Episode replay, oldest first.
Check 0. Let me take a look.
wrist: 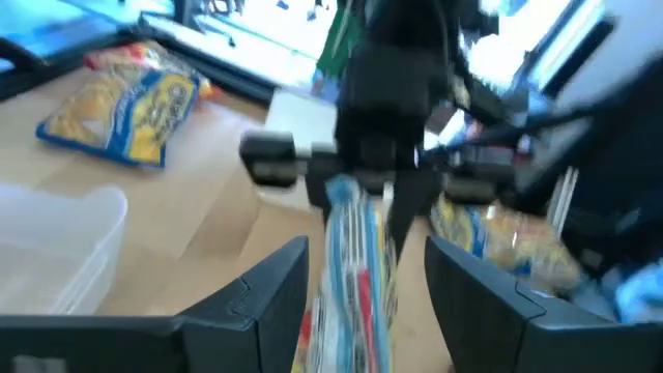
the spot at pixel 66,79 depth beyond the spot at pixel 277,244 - 5.8cm
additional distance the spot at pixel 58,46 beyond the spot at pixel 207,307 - 35.5cm
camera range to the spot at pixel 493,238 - 43.1cm
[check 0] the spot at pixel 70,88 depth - 40.1cm
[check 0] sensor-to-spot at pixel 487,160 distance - 21.6cm
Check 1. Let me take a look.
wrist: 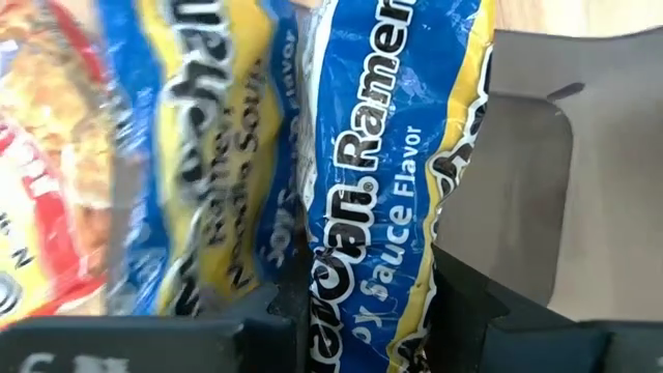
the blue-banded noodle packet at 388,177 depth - 6.6cm
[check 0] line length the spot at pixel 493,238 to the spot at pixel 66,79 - 57.2cm
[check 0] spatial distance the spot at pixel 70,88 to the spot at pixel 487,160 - 46.9cm
